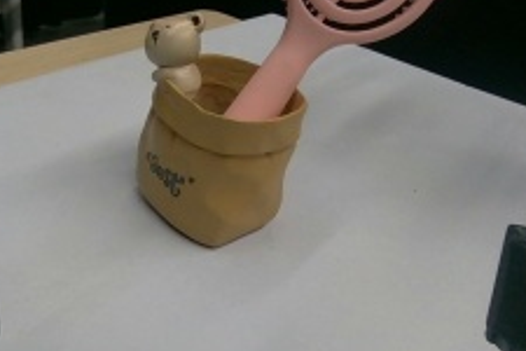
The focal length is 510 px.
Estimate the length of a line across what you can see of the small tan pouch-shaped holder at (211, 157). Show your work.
True span: about 10.2 cm
Edge pixels: (192, 238), (239, 62)
Span in the image = sqrt((239 - 192)^2 + (238 - 62)^2) = 182 px
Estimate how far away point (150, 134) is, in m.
0.267
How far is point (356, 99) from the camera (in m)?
0.467
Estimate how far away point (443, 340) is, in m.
0.246
